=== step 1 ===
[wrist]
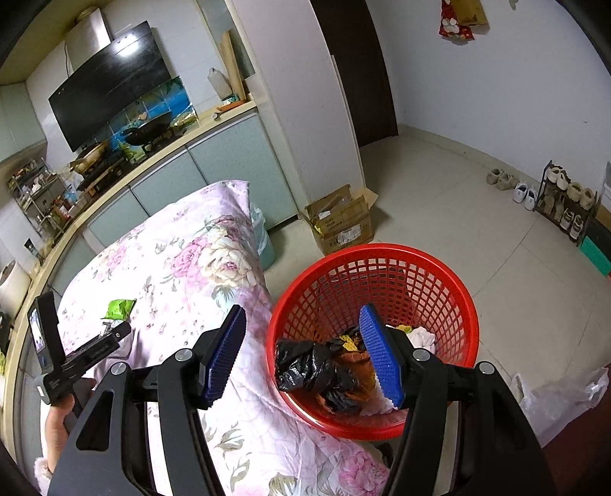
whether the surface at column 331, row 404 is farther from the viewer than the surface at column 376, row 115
no

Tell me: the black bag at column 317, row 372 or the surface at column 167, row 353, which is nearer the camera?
the black bag at column 317, row 372

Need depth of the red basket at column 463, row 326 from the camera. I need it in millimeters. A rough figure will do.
~182 mm

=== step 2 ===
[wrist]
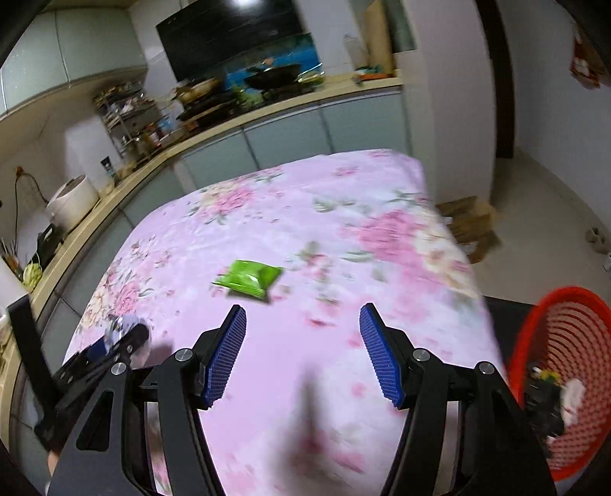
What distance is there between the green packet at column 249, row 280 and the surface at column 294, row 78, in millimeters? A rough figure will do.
~1227 mm

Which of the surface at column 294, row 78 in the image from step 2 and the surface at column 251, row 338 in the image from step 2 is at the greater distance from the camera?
the surface at column 294, row 78 in the image from step 2

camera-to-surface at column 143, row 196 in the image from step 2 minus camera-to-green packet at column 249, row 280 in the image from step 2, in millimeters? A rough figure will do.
~605 mm

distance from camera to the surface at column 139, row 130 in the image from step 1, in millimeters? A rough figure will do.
~874 mm

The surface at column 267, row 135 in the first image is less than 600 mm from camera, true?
no

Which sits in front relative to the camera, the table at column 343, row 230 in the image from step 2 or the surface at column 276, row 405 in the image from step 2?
the surface at column 276, row 405 in the image from step 2

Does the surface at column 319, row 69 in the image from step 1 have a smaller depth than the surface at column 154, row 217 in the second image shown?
no

